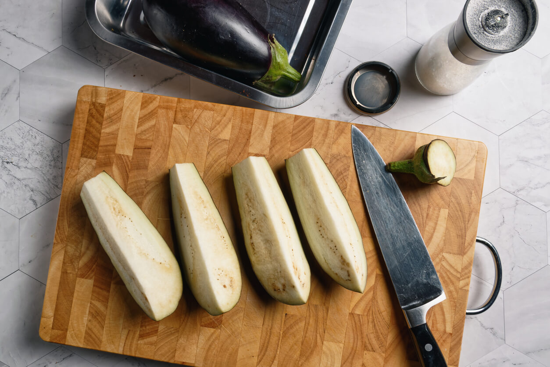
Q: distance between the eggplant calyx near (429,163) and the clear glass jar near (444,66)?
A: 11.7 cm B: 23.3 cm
A

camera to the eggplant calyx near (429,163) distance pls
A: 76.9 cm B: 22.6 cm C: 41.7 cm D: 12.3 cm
C

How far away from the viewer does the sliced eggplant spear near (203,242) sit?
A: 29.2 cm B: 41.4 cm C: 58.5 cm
B

